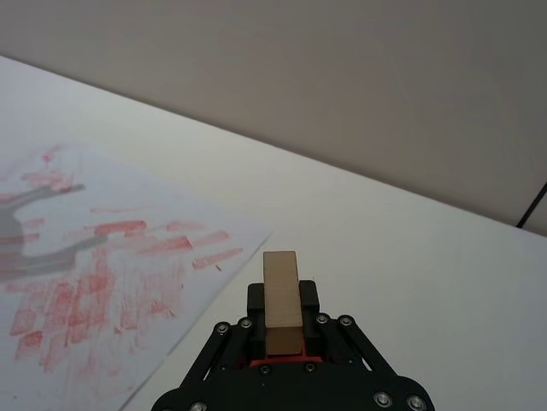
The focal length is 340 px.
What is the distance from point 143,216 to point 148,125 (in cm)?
18.1

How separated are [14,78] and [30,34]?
0.085 m

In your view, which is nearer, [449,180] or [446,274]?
[446,274]

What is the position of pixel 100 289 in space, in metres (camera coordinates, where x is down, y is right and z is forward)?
(0.061, -0.124, 0.242)

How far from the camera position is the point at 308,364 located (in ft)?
0.366

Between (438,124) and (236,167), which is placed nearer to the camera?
(438,124)

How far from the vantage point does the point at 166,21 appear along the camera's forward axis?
403 millimetres

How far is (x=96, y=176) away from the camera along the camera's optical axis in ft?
1.139

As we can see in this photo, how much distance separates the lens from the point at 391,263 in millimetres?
283

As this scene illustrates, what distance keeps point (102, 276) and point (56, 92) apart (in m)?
0.379

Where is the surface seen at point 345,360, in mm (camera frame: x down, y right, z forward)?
(57, 27, 124)

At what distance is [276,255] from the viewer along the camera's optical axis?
17.1 centimetres

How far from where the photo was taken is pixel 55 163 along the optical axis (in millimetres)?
361

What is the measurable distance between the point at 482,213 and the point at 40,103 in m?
0.572

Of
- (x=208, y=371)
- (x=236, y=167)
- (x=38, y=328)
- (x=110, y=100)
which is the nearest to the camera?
(x=208, y=371)

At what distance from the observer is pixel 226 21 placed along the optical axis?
363 mm

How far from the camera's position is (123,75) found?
0.491m

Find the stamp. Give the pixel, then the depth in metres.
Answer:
[282,296], 0.157 metres
